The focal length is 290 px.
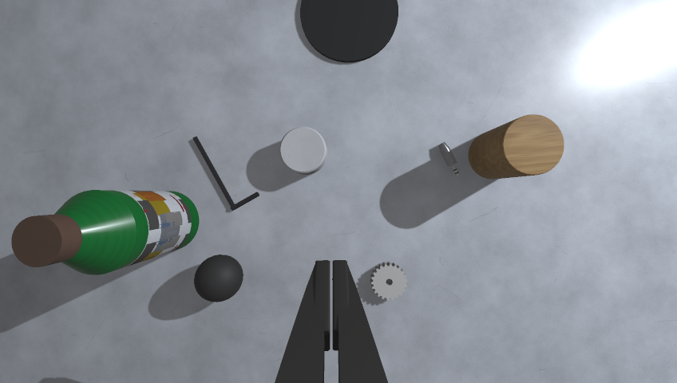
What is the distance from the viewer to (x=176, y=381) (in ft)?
0.96

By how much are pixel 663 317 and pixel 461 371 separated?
0.20 metres

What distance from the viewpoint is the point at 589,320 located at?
285 mm

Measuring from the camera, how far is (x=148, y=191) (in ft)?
0.82

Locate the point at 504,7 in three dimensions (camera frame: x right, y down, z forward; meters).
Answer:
(0.166, -0.184, 0.289)

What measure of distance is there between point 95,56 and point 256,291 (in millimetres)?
294

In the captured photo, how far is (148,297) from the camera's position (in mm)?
295

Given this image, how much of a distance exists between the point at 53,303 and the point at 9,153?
6.37 inches

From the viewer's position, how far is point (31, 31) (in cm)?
29.9

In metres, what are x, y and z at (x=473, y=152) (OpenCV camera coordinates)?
(0.129, -0.037, 0.275)

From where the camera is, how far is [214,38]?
0.29 m

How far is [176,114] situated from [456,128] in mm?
284

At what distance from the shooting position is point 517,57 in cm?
28.8

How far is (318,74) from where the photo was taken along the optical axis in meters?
0.29
